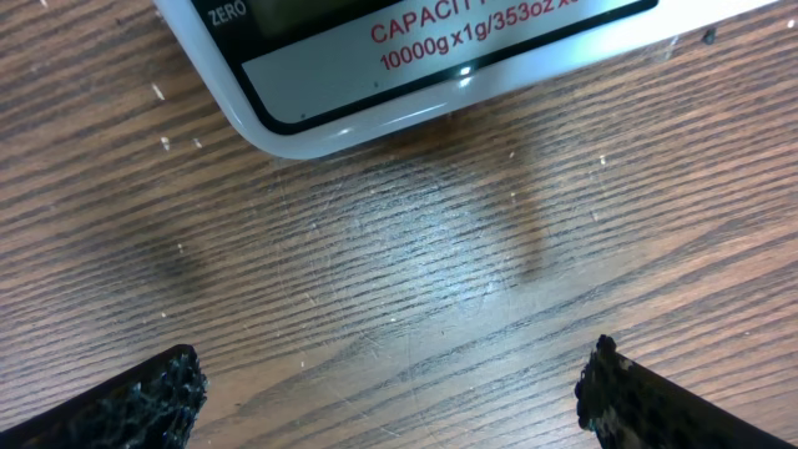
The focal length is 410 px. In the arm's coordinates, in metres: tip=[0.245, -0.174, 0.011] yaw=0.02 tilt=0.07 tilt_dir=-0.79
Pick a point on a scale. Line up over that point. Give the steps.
Scale: pixel (331, 72)
Going straight down, the gripper lands at: (393, 307)
Gap right in the picture ≈ -0.011 m
Gap up in the picture ≈ 0.065 m
Picture right, in the arm's axes = (cos(yaw), sin(yaw)) = (cos(0.02), sin(0.02)) = (1.000, 0.020)
Picture up, in the arm's axes = (-sin(yaw), cos(yaw)) = (-0.020, 1.000)
Move = gap right * picture right + gap up * picture up = -0.011 * (1.000, 0.020) + 0.065 * (-0.020, 1.000) = (-0.012, 0.065) m
Goal = tip + move = (0.245, -0.174) + (-0.012, 0.065) = (0.233, -0.109) m
Length of the move = sqrt((-0.012)^2 + 0.065^2) = 0.066 m
Already lined up (within 0.02 m)? 0.066 >= 0.02, so no
